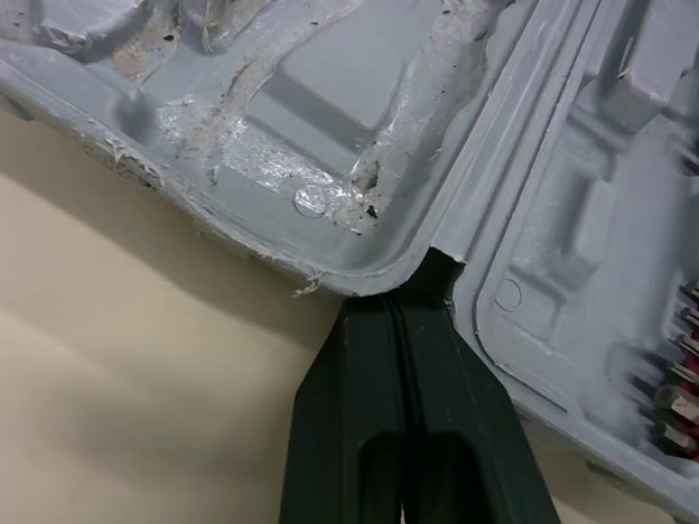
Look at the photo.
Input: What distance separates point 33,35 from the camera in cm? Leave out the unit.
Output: 8.7
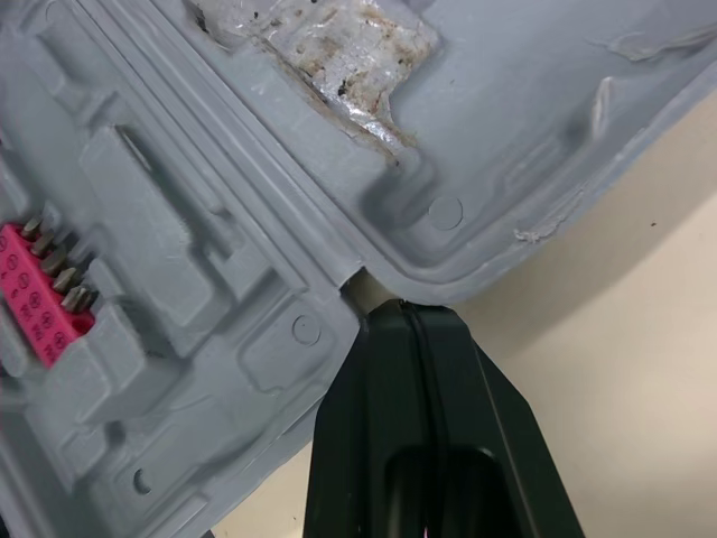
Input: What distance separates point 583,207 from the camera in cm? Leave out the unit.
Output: 8.2
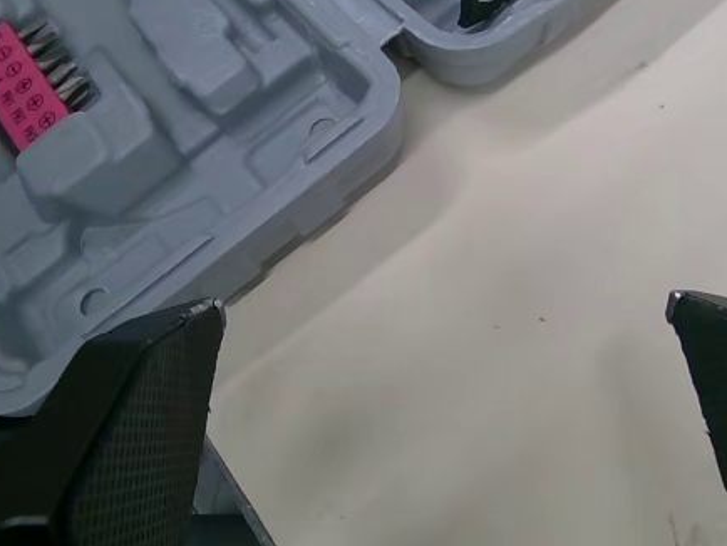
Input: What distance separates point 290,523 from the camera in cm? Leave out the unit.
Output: 13.8
